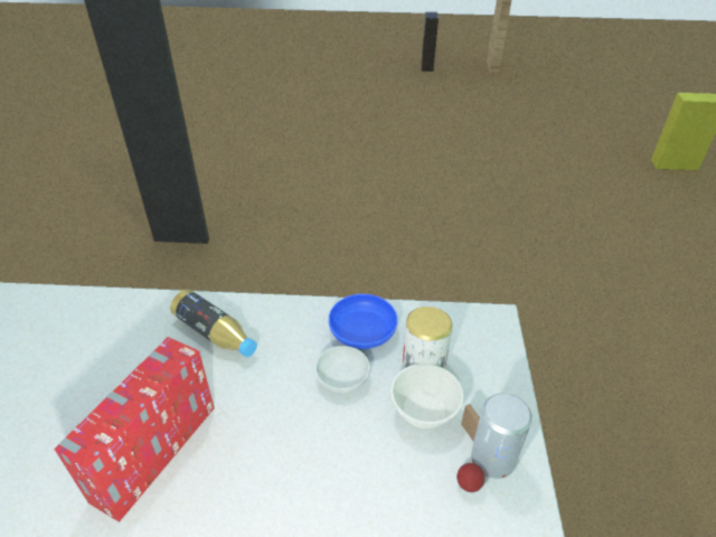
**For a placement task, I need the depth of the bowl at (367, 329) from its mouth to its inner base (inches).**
about 1 in

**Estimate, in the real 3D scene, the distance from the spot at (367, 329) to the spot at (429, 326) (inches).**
about 6 in

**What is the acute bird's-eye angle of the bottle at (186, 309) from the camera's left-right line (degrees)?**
about 38°

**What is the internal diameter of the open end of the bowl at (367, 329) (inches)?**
about 5 in

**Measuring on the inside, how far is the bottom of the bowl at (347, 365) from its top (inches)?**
about 1 in

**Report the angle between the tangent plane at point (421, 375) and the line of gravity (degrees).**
about 24°

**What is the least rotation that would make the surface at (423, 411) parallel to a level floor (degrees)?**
about 0°

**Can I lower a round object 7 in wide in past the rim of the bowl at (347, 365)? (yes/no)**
no

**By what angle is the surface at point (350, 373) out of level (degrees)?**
about 0°

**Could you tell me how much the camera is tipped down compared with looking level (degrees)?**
about 42°

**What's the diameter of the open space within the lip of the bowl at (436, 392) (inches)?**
about 4 in

